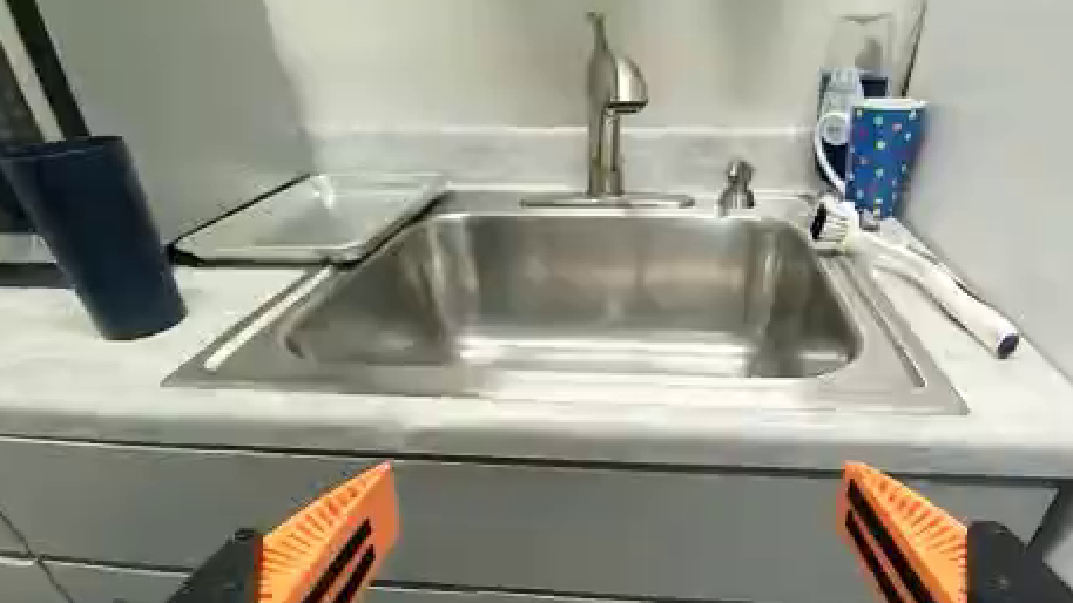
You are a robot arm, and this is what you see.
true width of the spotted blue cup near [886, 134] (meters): 0.076
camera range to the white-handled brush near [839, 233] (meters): 0.633
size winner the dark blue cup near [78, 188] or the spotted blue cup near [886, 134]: dark blue cup
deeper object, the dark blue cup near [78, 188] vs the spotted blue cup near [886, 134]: spotted blue cup
